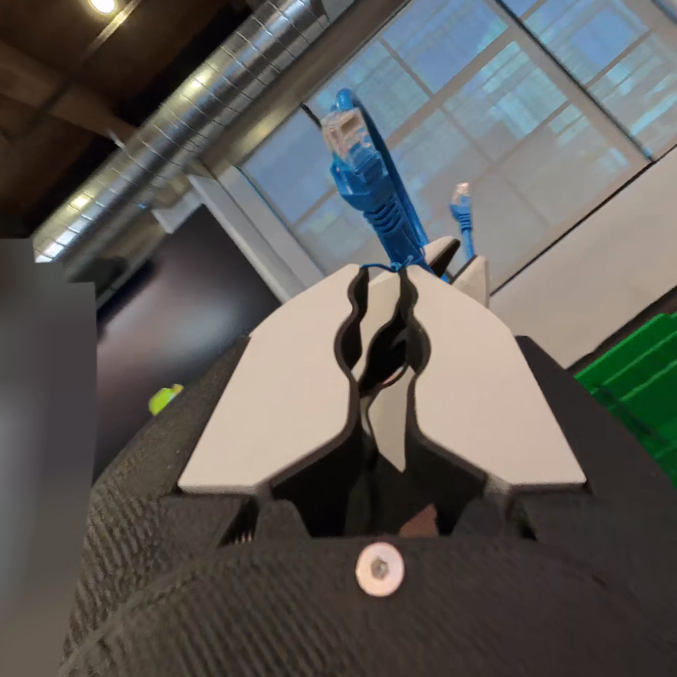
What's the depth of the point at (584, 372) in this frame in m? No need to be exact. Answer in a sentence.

The depth is 0.5 metres.

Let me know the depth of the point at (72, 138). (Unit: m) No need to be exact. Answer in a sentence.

It's roughly 2.8 metres from the lens.

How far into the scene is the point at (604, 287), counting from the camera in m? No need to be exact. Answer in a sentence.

The camera is 2.5 metres from the point at (604, 287).

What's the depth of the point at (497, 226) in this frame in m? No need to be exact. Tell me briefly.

Somewhere near 2.7 metres.

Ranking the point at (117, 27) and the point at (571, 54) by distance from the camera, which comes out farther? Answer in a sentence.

That would be the point at (571, 54).

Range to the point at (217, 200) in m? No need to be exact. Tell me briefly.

Roughly 2.8 metres.

